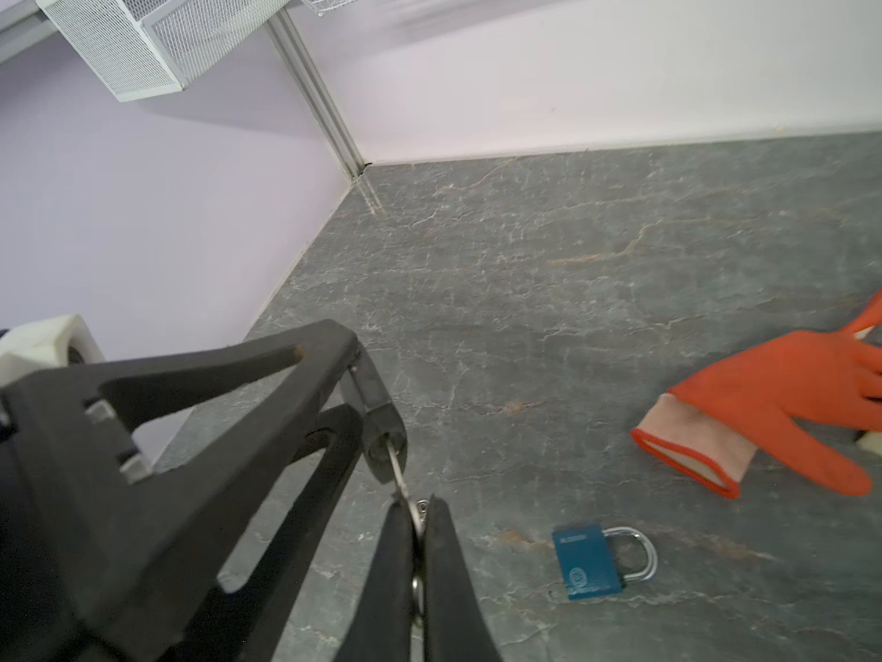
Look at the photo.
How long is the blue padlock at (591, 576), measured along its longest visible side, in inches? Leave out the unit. 2.5
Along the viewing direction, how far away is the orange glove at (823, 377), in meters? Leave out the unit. 0.257
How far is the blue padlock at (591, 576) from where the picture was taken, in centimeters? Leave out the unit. 25.7
